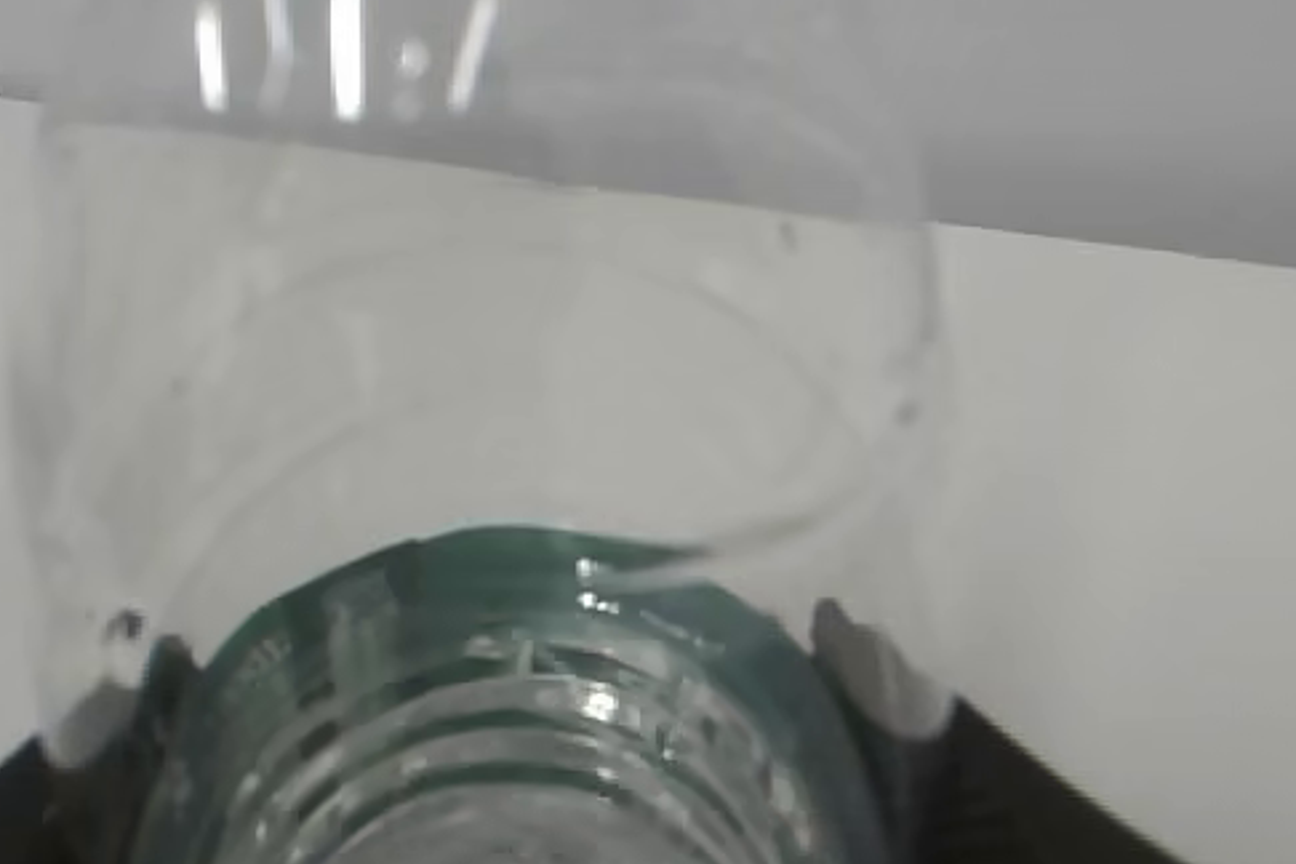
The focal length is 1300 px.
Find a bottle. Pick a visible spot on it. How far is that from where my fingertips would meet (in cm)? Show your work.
Where the fingertips would meet: at (505, 696), depth: about 12.1 cm
Bottle: at (478, 334), depth: about 29.2 cm
Forward = object depth - fingertip depth = 29.2 - 12.1 = 17.1 cm
Right of the fingertips: about -0.8 cm
Down from the fingertips: about -4.5 cm
Total distance = sqrt(forward^2 + right^2 + down^2) = sqrt(17.1^2 + (-0.8)^2 + (-4.5)^2) = 17.7 cm
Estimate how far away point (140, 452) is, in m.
0.28
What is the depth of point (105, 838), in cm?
9.5
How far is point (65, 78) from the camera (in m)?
0.41
